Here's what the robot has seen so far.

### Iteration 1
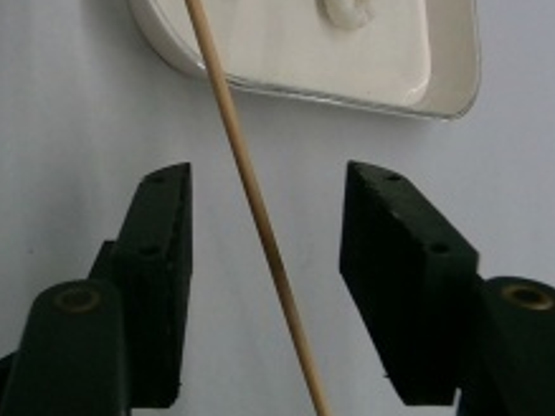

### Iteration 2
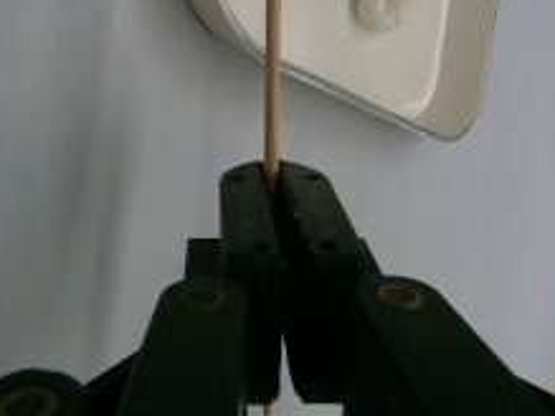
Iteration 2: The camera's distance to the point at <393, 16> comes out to 183 millimeters.
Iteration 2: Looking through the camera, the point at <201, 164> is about 145 millimeters away.
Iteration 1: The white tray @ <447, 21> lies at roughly 221 millimeters from the camera.
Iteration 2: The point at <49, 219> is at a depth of 114 millimeters.
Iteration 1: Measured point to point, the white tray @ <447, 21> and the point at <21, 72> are 169 millimeters apart.
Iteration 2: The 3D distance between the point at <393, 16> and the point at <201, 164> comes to 87 millimeters.
